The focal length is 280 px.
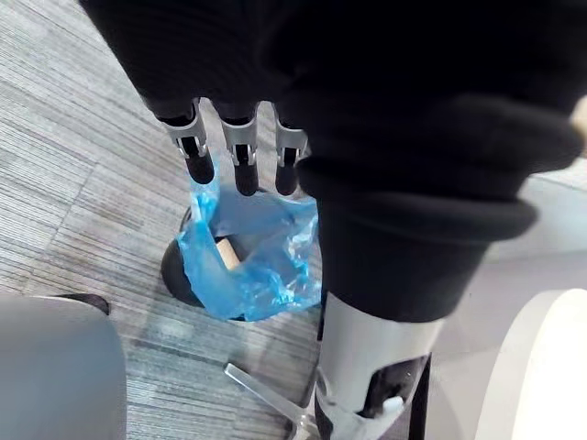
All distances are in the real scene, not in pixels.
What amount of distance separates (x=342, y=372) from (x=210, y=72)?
8.9 centimetres

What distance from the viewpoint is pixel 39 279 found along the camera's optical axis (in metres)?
0.479

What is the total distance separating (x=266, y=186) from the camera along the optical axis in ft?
2.443

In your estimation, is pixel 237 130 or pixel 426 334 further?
pixel 237 130

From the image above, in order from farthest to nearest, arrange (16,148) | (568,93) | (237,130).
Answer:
(16,148) > (237,130) > (568,93)

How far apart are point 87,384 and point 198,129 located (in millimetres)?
127

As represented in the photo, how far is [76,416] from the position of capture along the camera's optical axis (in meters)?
0.110

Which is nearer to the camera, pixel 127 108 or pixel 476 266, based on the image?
pixel 476 266

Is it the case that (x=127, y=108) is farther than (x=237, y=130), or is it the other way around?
(x=127, y=108)

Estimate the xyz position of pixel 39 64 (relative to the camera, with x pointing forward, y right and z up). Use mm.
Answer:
(531, -504, 316)

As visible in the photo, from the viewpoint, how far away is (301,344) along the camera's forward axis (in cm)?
71.9

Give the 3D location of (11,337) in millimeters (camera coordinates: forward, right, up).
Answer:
(97, -103, -39)

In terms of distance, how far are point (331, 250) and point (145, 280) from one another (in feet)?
1.978

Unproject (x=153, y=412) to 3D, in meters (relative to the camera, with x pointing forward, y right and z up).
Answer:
(0.536, -0.283, -0.355)

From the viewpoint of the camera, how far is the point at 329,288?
0.229 ft

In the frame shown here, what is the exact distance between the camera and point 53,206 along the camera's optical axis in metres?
0.504

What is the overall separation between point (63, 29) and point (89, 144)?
0.254 metres

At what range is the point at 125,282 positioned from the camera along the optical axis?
545mm

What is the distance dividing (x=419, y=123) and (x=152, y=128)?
685 millimetres

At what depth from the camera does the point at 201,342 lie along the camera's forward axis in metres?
0.601

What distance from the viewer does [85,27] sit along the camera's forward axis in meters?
0.584

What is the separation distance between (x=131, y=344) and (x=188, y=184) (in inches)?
13.48

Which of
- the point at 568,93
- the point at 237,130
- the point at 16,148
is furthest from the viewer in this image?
the point at 16,148
